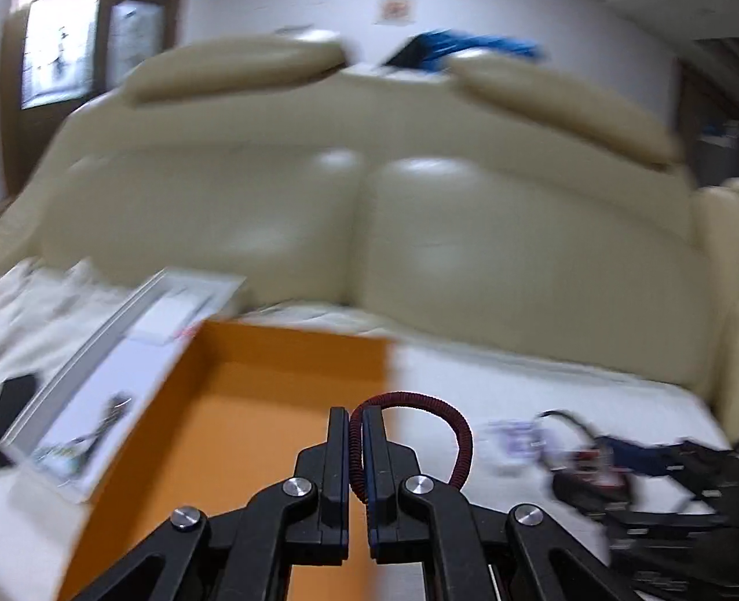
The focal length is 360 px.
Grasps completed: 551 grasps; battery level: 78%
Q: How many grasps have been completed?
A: 551 grasps have been completed.
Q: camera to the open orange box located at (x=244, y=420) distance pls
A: about 31.9 cm
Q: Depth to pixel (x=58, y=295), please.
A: about 43.7 cm
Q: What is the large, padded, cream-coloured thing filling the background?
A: It is a sofa with a shiny, leather-like back.
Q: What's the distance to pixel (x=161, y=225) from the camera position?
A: about 51.2 cm
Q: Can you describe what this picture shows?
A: A black two-fingered gripper holds a dark red looped cord over a sofa covered in white cloth, with an open orange box, a white tray-like box and some black equipment lying on it.
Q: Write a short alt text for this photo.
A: A black gripper holds a dark red cord loop in front of a cream sofa with an open orange box on it.
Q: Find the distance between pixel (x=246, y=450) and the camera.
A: about 29.0 cm
